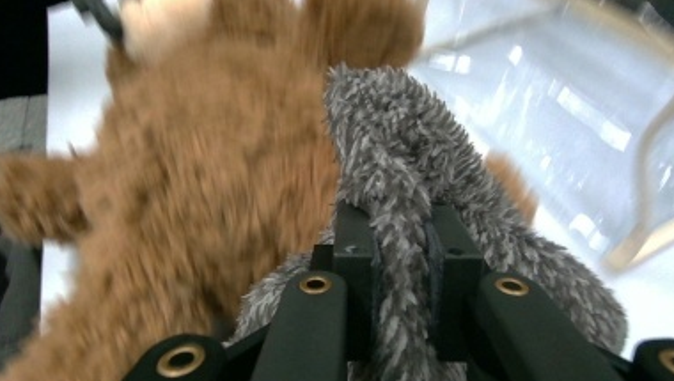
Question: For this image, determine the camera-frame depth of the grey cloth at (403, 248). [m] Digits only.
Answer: 0.081

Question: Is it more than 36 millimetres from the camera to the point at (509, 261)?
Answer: Yes.

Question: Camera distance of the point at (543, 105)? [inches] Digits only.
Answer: 12.1

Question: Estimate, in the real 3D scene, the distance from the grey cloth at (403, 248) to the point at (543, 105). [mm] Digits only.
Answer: 286

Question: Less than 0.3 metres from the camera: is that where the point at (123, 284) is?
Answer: Yes.

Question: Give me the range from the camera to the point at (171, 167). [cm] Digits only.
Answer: 15.5

